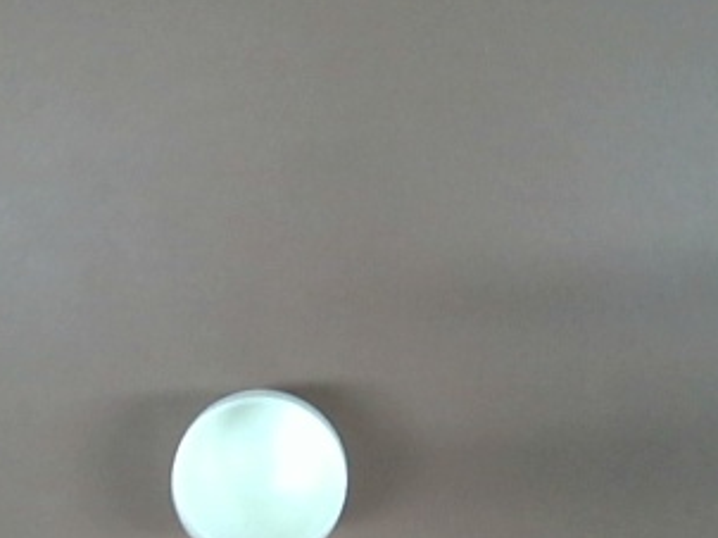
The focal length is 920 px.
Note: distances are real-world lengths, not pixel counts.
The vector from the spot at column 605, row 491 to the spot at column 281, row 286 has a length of 203 millimetres.
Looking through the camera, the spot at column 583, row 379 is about 493 millimetres away.
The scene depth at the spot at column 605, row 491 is 495 millimetres.
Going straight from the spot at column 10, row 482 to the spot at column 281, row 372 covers 157 millimetres.
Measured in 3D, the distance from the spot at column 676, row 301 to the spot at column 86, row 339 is 306 millimetres.
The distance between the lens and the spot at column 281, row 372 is 479 millimetres.
